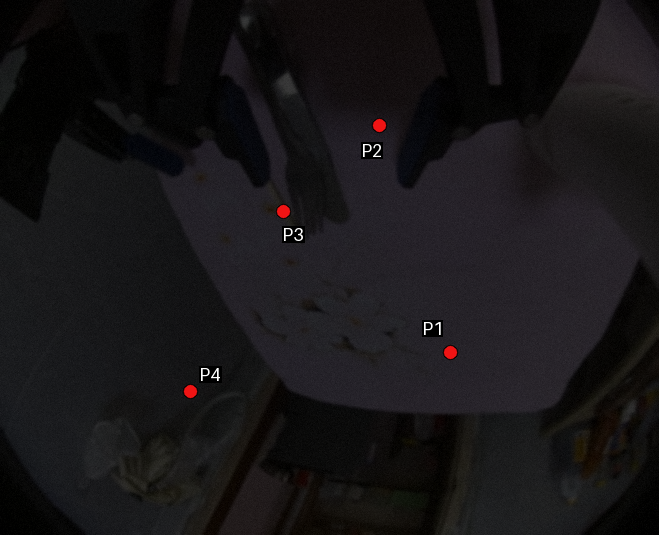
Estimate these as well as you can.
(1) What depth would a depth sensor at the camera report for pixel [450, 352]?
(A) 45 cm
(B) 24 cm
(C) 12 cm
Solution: (B)
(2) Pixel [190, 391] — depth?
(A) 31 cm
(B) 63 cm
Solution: (B)
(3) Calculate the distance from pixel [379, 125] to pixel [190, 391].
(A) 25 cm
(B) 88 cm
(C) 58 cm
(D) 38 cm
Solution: (B)
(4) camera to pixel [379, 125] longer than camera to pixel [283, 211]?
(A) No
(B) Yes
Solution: (A)
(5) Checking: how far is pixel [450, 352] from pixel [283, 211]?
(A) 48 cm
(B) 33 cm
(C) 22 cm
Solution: (C)
